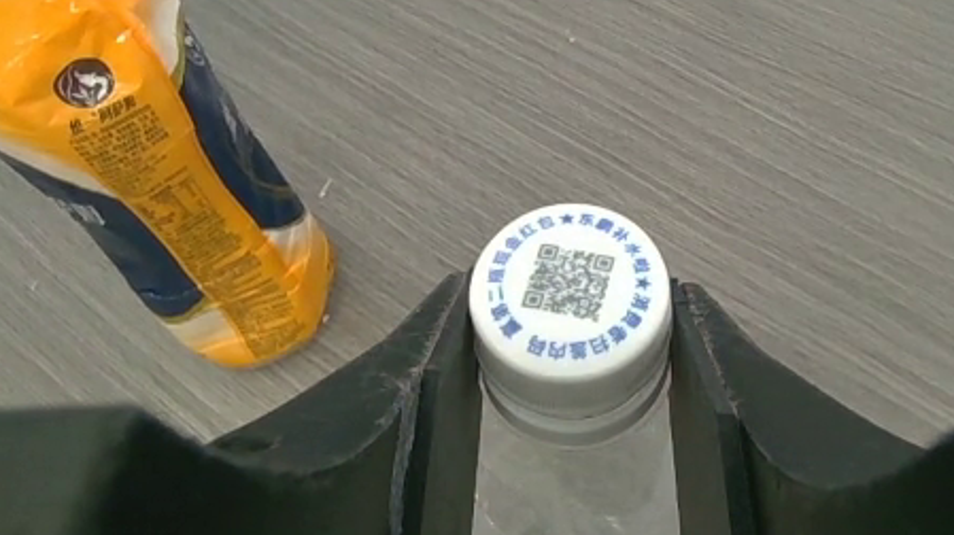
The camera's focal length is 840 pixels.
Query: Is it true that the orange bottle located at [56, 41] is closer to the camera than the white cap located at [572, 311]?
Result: No.
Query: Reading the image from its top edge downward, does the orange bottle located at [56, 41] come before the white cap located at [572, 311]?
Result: Yes.
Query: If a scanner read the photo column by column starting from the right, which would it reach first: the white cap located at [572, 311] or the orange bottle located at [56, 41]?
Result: The white cap.
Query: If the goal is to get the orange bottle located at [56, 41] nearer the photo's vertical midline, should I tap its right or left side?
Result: Left.
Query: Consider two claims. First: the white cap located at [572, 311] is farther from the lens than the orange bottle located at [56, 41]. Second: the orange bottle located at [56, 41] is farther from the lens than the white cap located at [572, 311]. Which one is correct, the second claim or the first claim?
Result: The second claim.
